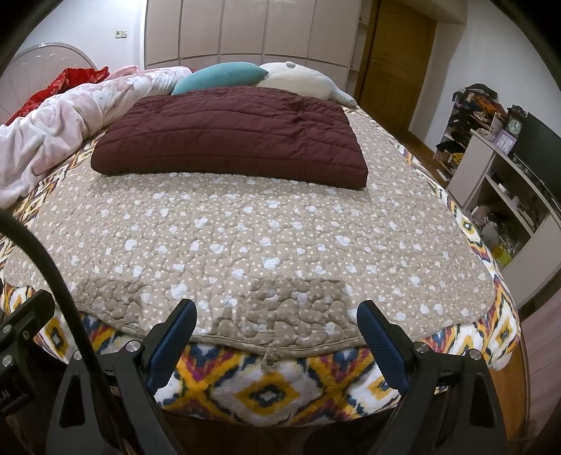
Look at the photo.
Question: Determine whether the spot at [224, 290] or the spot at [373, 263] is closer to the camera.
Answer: the spot at [224, 290]

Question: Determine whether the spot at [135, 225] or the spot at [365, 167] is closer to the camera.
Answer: the spot at [135, 225]

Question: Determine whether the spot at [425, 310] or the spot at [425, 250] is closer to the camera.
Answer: the spot at [425, 310]

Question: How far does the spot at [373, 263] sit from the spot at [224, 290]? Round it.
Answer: 7 inches

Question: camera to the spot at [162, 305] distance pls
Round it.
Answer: 7 inches

